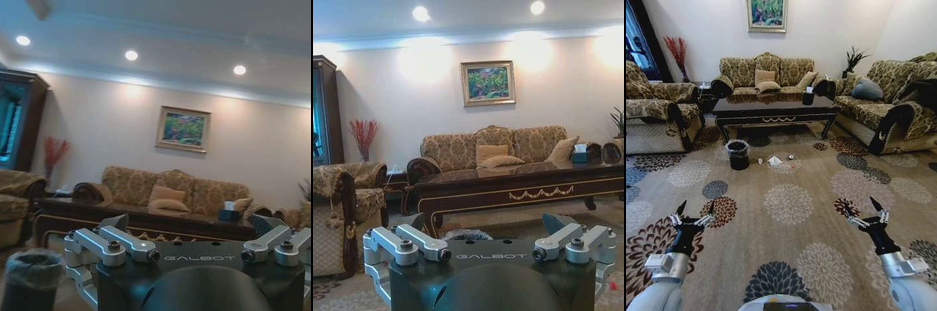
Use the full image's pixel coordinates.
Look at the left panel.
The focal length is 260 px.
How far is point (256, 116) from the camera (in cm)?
424.0
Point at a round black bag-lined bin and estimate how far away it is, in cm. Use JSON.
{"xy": [28, 285], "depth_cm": 112.8}
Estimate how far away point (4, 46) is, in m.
4.03
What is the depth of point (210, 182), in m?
3.75
